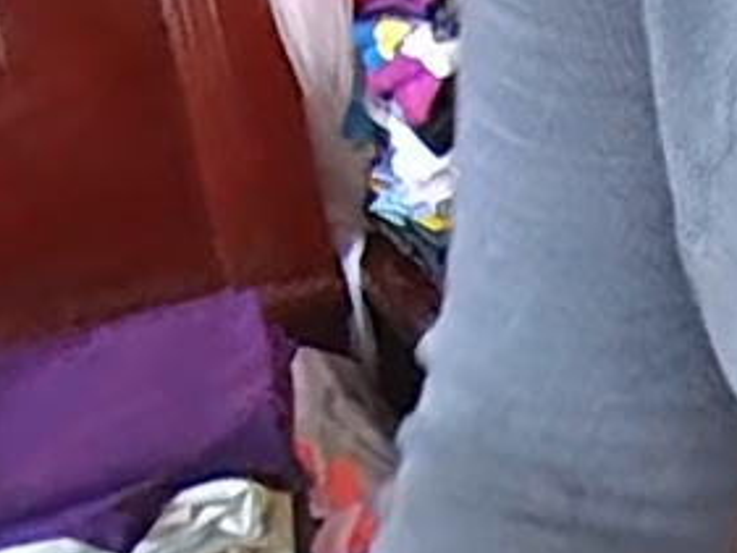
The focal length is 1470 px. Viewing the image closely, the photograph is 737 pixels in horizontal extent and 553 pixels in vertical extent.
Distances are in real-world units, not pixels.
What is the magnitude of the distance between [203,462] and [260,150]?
37.6 cm

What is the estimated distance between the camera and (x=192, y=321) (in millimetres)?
1103

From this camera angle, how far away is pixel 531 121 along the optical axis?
1.049 ft

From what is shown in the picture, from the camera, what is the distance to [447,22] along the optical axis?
46.04 inches

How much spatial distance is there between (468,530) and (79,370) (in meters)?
0.756

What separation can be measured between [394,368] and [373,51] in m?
0.311

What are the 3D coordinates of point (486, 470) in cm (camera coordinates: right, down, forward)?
(2.9, 4.8, 35.7)

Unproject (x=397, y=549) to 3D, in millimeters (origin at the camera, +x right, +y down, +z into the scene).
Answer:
(7, 67, 362)

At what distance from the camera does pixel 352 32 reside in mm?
1222

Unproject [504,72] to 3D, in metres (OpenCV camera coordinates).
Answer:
(0.030, -0.045, 0.324)

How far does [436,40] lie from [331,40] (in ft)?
0.383

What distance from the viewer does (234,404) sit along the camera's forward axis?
1012mm

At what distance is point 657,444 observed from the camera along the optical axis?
345 mm

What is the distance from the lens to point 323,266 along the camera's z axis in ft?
4.433

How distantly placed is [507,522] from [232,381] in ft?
2.248

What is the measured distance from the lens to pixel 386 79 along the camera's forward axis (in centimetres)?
123.5

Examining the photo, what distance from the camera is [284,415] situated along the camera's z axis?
3.398 ft
